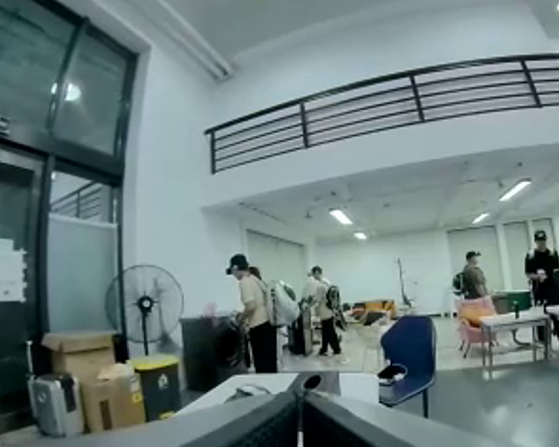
(1) Between pixel (319, 167) and pixel (431, 243), how much farther out is the latter?
Solution: 7.6 feet
(2) Please estimate how far pixel (319, 167) lies from pixel (431, 243).
Solution: 12.7 feet
(3) pixel (258, 211) further from lens than pixel (402, 25)
(yes/no)
Solution: yes
(4) Judging from the image, how far is pixel (91, 214) from pixel (402, 25)?
Solution: 15.7 feet
(5) What's the camera's distance to pixel (91, 214)?
Solution: 9.7 feet
(6) I want to know how far pixel (103, 46) is from the camera.
Solution: 10.5 feet
(7) Need depth of pixel (88, 105) from the camera.
Solution: 9.9 feet
